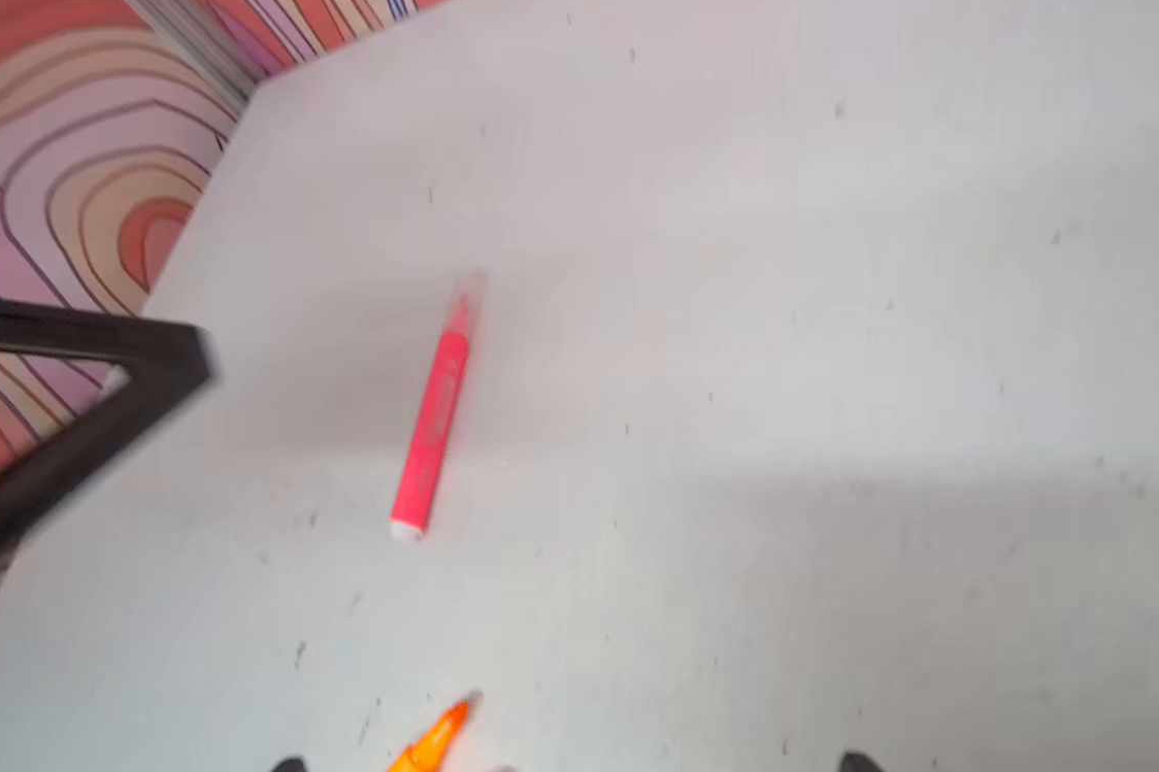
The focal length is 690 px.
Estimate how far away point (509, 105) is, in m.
0.453
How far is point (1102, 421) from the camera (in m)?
0.209
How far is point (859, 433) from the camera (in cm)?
24.3
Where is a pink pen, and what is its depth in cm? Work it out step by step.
Pixel: (452, 351)
Edges: (404, 539), (471, 274)
Apparent size = sqrt((471 - 404)^2 + (539 - 274)^2) = 273 px
True size ≈ 14.5 cm
Distance = focal length * true size / apparent size = 690 * 14.5 / 273 = 36.6 cm
